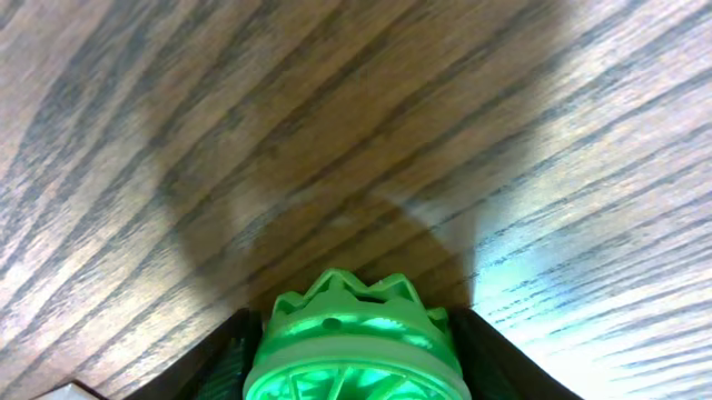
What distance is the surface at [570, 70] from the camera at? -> 6.4 cm
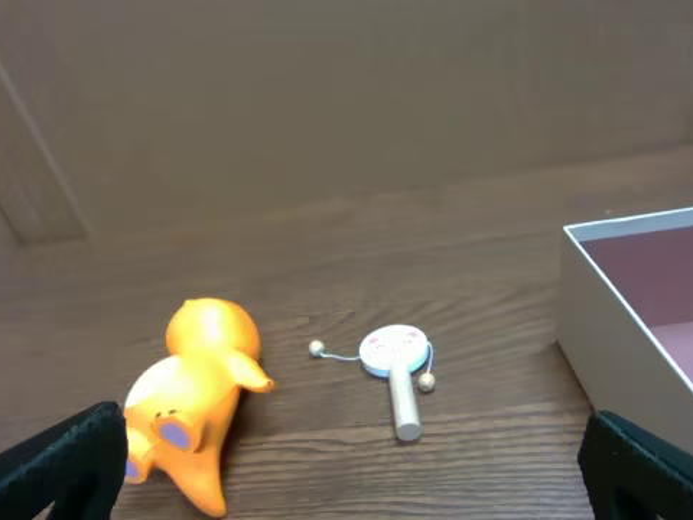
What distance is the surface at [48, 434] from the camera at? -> 7.8 cm
